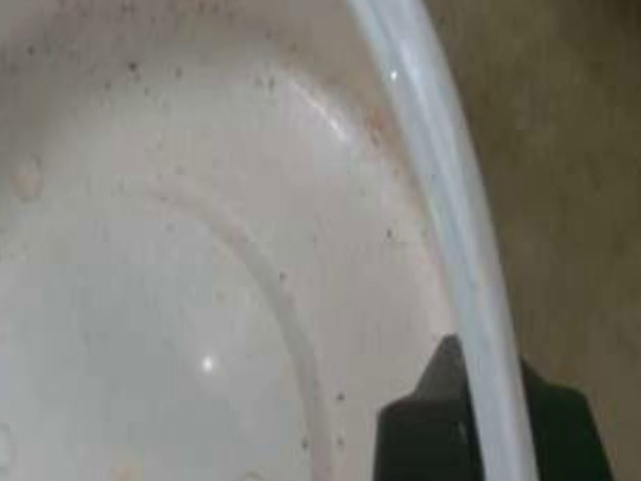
Camera distance of the surface at 0,204?
=> approximately 9.0 inches
I want to know how far the surface at 227,404 is from the camera.
=> approximately 8.1 inches
Please tell me the depth of the surface at 31,229 as seen from the camera.
=> approximately 8.9 inches
Estimate how far from the lens the surface at 248,456 is.
=> approximately 8.0 inches
distance from the surface at 273,206 to the surface at 227,404?
=> approximately 1.8 inches
Find the depth of the surface at 273,206.
=> approximately 8.1 inches
Quick one: depth of the surface at 4,132?
=> approximately 8.9 inches
